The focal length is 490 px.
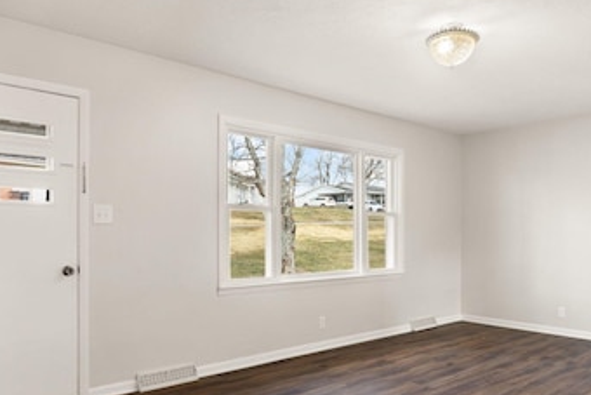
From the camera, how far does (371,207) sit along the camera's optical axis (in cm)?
565

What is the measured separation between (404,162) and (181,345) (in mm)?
3385

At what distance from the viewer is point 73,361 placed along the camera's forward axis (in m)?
3.45

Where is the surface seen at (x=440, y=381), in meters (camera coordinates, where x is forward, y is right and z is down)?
(3.80, 1.17, 1.49)

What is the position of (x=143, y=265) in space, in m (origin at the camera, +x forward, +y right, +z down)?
(3.81, -1.16, 0.53)

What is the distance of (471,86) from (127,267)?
3.39 m

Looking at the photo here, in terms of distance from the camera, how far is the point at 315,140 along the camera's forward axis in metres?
5.07

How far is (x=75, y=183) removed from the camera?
3.54 metres

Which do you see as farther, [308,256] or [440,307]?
[440,307]

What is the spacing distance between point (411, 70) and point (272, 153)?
4.79ft

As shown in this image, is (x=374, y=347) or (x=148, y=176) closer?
(x=148, y=176)

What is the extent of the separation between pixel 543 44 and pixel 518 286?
3430 mm

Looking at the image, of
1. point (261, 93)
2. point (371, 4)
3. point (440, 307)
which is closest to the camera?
point (371, 4)

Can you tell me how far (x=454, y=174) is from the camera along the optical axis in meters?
6.60

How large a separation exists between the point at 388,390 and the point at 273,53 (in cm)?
270

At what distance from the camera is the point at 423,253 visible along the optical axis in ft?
19.9

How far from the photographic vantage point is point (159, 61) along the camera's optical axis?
4.02 meters

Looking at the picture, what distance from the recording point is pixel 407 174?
5962 millimetres

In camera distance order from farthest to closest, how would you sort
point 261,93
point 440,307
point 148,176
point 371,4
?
point 440,307, point 261,93, point 148,176, point 371,4

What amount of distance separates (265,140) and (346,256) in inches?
62.5

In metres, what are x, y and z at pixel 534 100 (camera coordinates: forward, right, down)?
(5.00, 2.44, -0.97)

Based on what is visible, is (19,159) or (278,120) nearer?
(19,159)

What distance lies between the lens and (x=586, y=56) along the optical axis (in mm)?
3789
